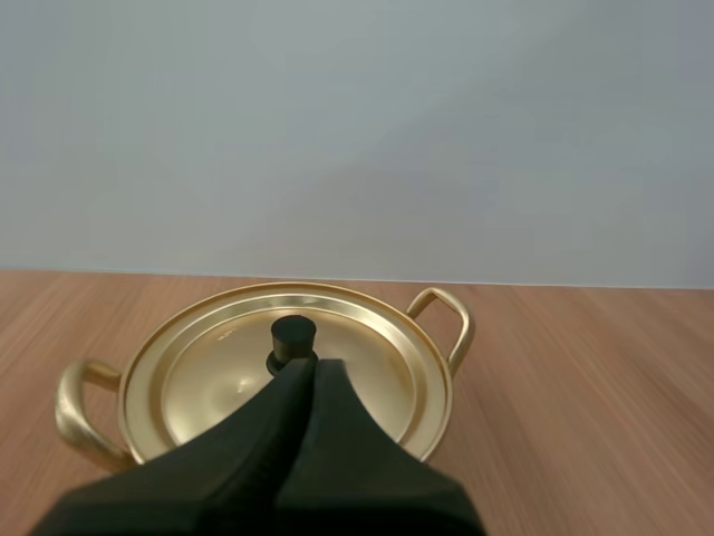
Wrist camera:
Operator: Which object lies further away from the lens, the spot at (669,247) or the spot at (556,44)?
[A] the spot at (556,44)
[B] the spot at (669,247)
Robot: B
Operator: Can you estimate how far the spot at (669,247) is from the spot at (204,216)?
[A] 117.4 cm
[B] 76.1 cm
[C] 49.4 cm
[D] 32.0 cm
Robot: C
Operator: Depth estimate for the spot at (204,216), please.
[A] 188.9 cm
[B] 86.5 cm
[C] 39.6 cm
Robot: C
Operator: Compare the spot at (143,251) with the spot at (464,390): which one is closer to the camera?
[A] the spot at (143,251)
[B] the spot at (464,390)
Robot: B
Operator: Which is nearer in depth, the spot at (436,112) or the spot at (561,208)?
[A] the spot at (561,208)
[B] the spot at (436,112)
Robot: B
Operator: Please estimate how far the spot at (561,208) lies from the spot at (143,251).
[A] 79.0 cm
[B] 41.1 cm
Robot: B
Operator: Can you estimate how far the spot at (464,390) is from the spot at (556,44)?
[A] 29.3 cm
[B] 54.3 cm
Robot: A
